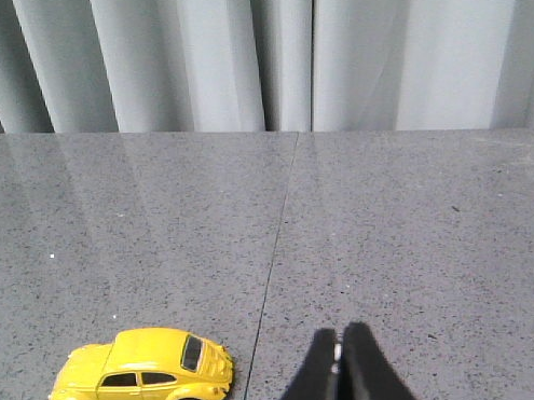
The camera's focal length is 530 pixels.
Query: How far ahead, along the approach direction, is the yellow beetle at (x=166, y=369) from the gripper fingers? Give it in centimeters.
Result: 16.1 cm
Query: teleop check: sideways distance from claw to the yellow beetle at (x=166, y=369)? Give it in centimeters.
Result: Left by 10.3 cm
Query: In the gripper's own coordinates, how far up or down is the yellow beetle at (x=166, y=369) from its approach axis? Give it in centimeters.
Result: Down by 11.8 cm
